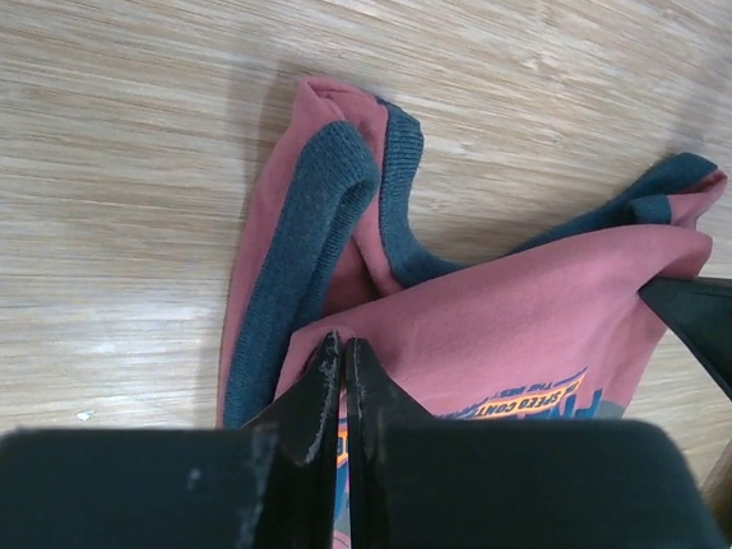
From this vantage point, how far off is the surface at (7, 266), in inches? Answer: roughly 5.4 inches
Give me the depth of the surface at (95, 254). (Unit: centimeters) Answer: roughly 14.5 centimeters
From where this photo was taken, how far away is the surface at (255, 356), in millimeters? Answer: roughly 164 millimeters
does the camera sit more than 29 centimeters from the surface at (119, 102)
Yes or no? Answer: no
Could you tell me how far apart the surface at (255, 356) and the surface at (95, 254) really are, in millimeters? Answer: roughly 58 millimeters
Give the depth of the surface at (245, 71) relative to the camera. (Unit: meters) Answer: roughly 0.143 meters
